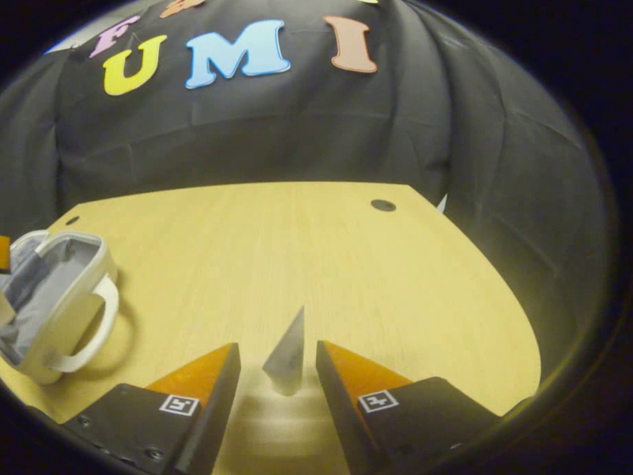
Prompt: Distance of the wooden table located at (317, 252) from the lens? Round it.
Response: The depth is 32 centimetres.

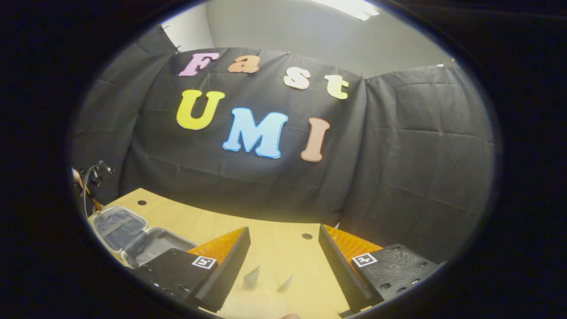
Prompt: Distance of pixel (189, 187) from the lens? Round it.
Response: The depth is 73 centimetres.

